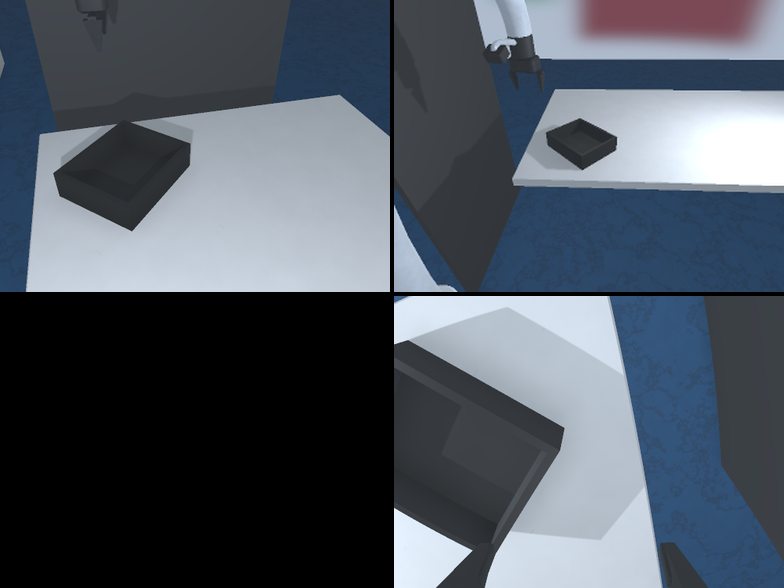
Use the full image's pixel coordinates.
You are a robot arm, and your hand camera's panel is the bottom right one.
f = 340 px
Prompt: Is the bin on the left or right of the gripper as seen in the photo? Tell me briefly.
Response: Pretty sure it's left.

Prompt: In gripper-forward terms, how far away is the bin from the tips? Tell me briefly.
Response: 19.3 cm along the approach axis.

